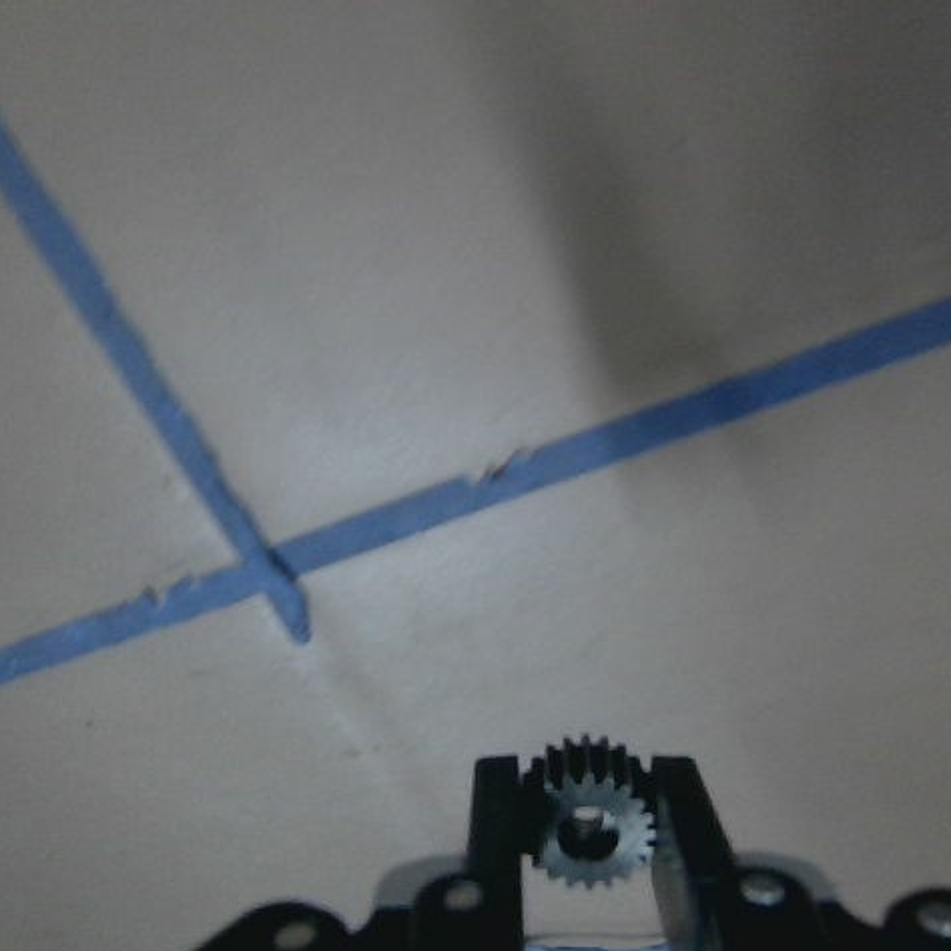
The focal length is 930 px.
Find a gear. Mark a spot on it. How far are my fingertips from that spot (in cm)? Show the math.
Where the fingertips would meet: pixel (586, 824), depth ≈ 16.0 cm
Gear: pixel (598, 831), depth ≈ 14.2 cm
Forward = object depth - fingertip depth = 14.2 - 16.0 = -1.8 cm
Right of the fingertips ≈ 0.1 cm
Down from the fingertips ≈ -0.5 cm
Straight-line distance = √(forward² + right² + down²) = √((-1.8)² + 0.1² + (-0.5)²) = 1.9 cm
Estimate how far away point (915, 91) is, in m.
0.170
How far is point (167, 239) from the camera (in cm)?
18.7
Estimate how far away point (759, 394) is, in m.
0.197
